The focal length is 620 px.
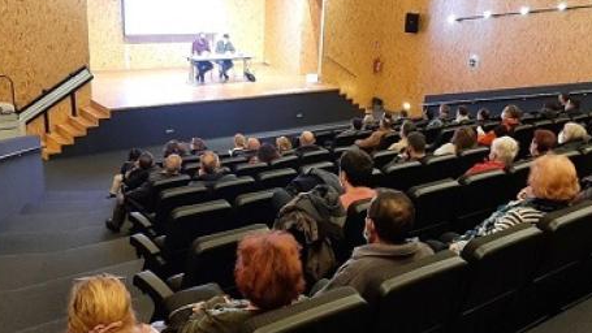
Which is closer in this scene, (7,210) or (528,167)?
(528,167)

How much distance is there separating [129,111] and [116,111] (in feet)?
0.69

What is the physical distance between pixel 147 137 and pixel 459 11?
6.45 m

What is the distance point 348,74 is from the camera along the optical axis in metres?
13.8

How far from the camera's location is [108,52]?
1422 cm

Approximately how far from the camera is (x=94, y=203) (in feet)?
24.4

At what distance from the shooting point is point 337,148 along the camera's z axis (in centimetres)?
678

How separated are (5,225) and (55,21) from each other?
5021mm

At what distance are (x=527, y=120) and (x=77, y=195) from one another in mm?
5623

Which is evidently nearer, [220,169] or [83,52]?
[220,169]

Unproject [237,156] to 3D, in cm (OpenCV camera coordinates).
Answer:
(-66, -11, 707)

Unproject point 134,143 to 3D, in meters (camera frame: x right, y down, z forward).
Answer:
(-2.74, -0.38, 10.80)

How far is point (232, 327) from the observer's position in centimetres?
194

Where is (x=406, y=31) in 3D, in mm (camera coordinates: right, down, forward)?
(2378, -2889, 13291)

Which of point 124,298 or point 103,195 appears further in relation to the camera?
point 103,195

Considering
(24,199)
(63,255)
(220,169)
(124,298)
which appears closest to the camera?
(124,298)

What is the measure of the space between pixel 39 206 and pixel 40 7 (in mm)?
3932

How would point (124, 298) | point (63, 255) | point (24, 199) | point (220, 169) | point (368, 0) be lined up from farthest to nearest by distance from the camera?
1. point (368, 0)
2. point (24, 199)
3. point (220, 169)
4. point (63, 255)
5. point (124, 298)

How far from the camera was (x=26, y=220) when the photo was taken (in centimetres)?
631

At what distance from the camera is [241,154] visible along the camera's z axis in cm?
728

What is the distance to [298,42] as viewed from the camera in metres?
14.5

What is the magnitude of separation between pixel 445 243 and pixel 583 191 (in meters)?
0.83

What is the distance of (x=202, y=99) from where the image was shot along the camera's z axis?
448 inches
